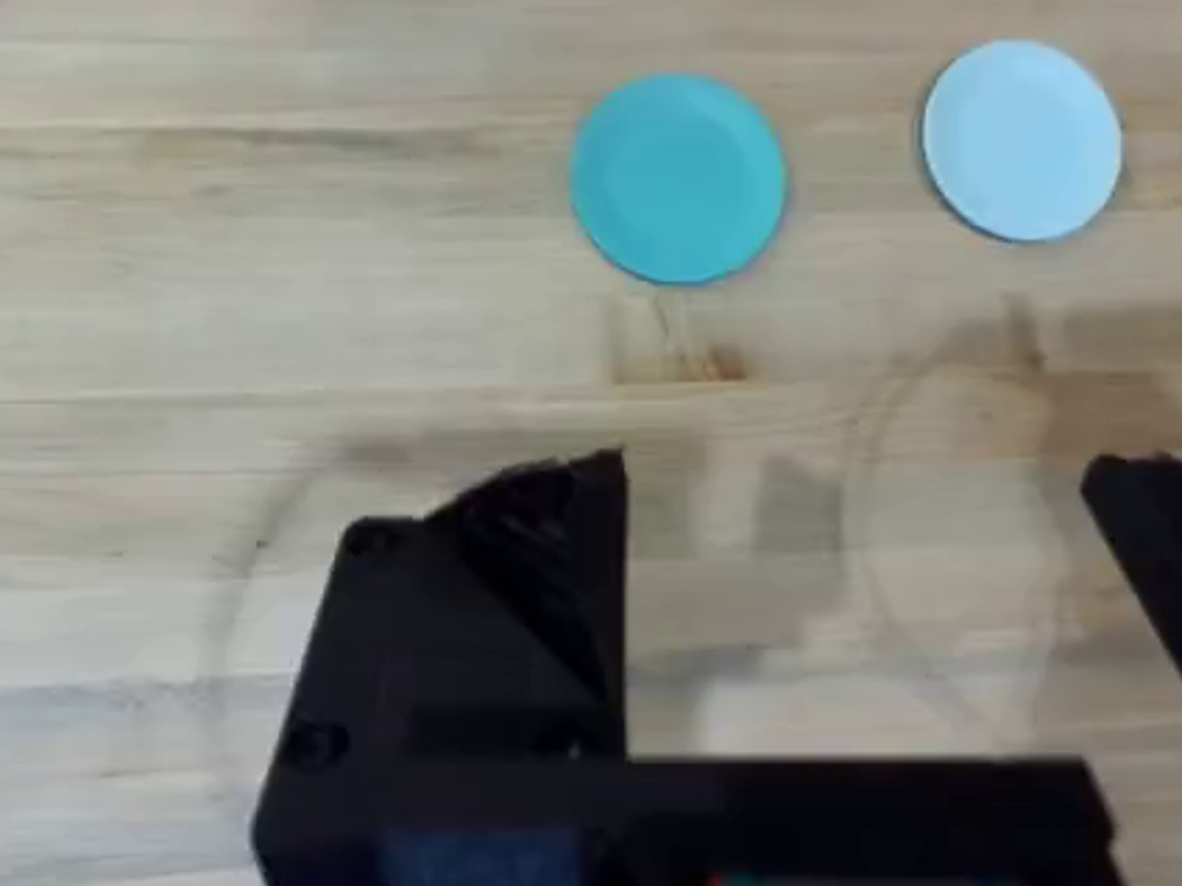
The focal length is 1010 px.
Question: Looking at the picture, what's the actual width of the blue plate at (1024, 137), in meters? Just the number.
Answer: 0.116

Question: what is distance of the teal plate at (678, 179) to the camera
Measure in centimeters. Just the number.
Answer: 54.1

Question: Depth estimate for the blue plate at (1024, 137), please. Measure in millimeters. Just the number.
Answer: 565

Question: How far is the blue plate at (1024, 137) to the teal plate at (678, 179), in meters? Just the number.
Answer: 0.197

